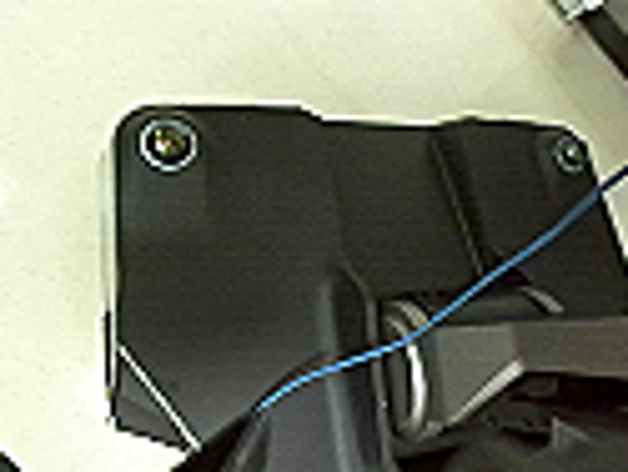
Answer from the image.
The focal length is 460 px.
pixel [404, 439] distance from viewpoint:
39.0 centimetres
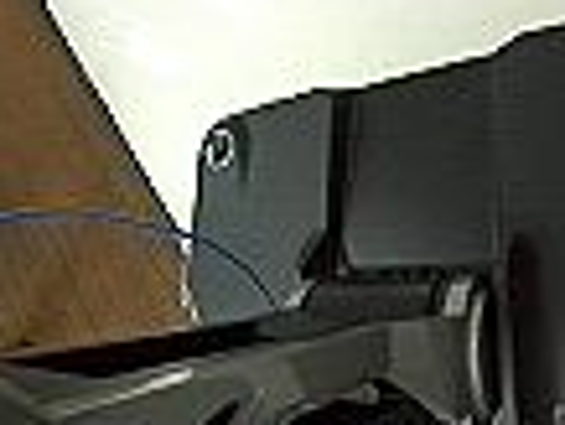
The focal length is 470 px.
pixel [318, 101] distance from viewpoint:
58.1 centimetres
